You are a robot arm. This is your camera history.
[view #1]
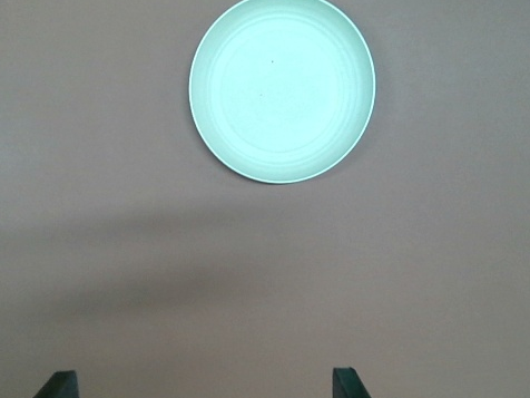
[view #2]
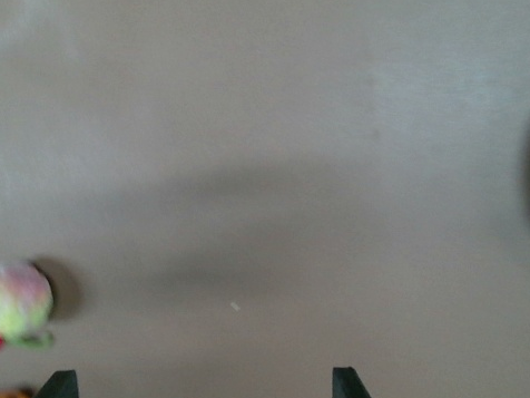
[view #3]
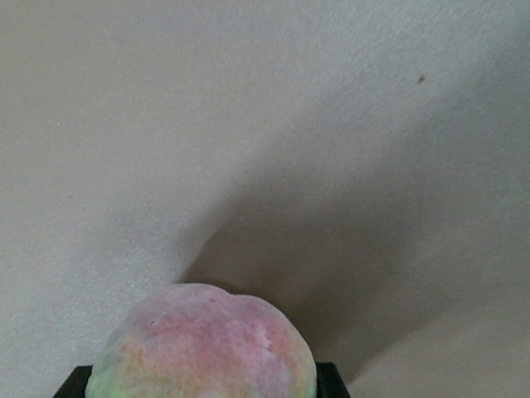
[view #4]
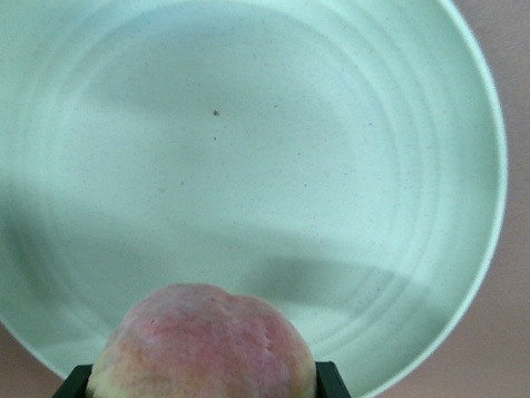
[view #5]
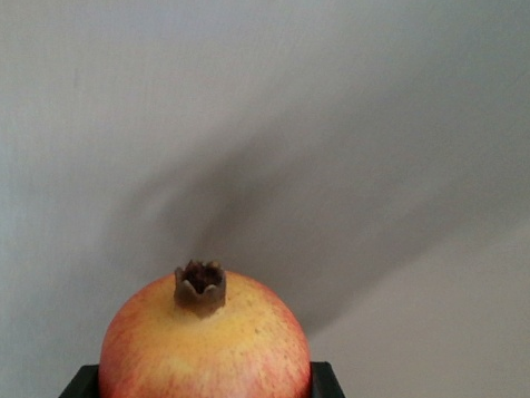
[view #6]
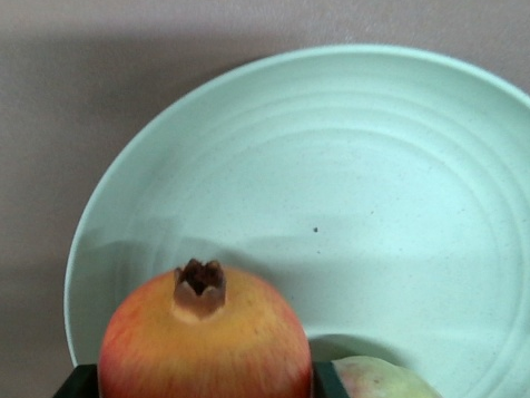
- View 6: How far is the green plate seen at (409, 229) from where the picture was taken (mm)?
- 189 millimeters.
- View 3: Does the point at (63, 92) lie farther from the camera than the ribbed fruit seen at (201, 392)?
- Yes.
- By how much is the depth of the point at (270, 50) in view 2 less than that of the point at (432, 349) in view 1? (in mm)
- 203 millimeters.
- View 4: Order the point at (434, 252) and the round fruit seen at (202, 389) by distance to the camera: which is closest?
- The round fruit seen at (202, 389).
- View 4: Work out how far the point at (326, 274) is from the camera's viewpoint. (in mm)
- 198 millimeters.
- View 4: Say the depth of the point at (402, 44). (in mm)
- 163 millimeters.
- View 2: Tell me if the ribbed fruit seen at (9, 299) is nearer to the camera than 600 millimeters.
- Yes.
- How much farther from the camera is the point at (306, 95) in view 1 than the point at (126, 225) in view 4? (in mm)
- 351 millimeters.
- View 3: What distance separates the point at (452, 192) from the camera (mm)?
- 151 millimeters.
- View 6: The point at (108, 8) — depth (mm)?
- 163 millimeters.
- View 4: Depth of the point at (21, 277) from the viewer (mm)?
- 195 millimeters.
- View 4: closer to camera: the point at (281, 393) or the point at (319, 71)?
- The point at (281, 393).
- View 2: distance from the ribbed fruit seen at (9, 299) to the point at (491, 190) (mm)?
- 466 millimeters.
